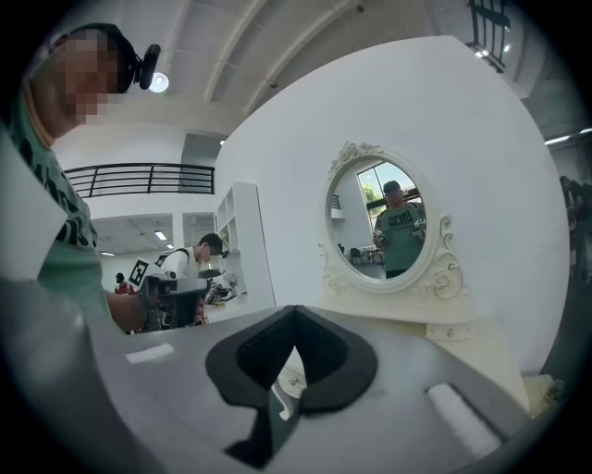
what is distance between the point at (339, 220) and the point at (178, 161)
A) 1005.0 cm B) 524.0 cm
B
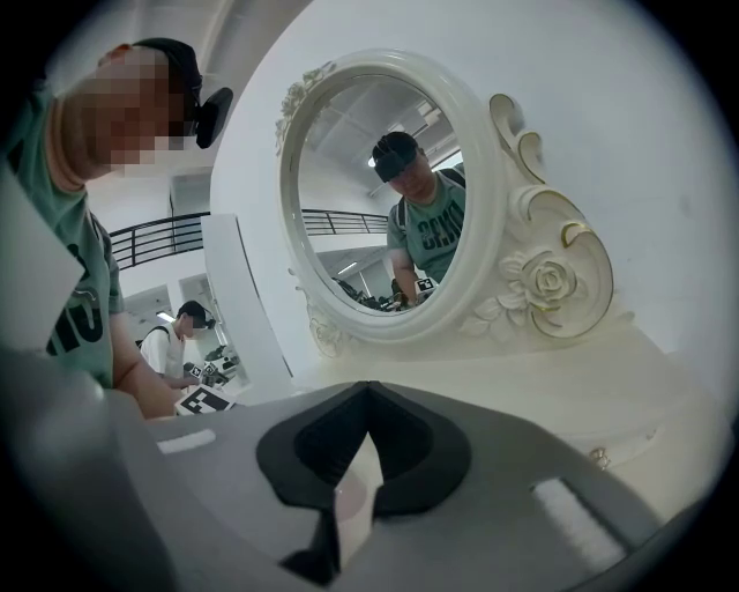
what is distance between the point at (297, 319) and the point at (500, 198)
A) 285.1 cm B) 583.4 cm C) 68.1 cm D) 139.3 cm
C
